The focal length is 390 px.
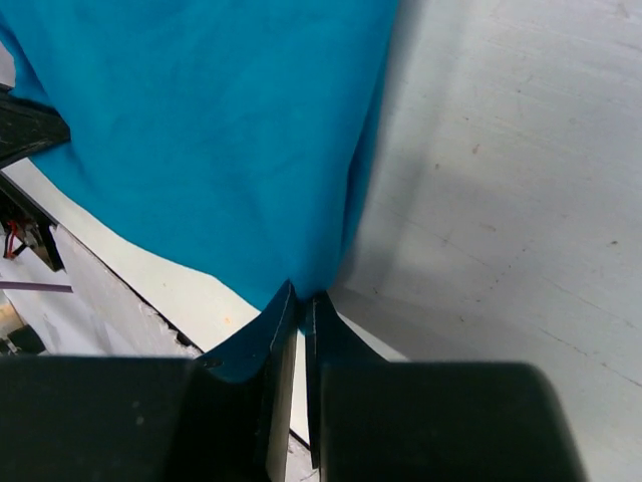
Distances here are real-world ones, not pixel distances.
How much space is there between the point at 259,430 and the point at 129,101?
0.151 m

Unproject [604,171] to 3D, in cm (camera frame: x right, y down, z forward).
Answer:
(5.5, -1.5, 7.6)

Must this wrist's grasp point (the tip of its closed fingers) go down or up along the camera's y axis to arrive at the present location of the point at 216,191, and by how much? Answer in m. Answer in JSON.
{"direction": "up", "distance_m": 0.038}

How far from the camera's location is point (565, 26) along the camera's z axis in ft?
0.228

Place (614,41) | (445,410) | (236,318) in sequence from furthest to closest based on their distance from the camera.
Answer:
(236,318), (614,41), (445,410)

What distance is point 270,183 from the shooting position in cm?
12.7

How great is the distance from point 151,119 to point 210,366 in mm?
122

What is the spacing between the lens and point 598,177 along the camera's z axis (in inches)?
3.03

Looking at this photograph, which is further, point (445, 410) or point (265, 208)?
point (265, 208)

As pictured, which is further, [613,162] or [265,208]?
[265,208]

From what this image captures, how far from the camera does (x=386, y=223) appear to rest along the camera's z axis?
115 mm

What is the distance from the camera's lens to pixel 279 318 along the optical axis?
0.103 metres

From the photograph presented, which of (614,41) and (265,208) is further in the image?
(265,208)

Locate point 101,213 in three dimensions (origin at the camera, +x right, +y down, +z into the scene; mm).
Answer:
(-120, -18, 213)

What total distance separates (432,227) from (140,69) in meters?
0.122

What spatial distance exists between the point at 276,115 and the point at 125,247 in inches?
7.26

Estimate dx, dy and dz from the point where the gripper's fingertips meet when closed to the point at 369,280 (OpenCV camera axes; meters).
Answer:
(0.022, -0.005, -0.019)

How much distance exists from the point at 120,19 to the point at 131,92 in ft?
0.085

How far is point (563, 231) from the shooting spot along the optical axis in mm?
86

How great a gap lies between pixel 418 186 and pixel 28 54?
0.206 m

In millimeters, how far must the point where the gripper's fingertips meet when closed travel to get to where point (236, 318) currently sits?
69

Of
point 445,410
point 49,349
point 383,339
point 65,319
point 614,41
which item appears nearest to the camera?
point 445,410

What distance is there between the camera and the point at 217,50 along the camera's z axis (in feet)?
0.383

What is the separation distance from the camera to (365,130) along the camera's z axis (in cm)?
10.1

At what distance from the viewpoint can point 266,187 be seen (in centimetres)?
13.0

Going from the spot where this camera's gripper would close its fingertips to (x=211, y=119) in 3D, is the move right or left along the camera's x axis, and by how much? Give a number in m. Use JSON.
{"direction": "left", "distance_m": 0.031}

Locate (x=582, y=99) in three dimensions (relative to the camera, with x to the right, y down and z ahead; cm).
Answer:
(4.9, -2.8, 7.3)
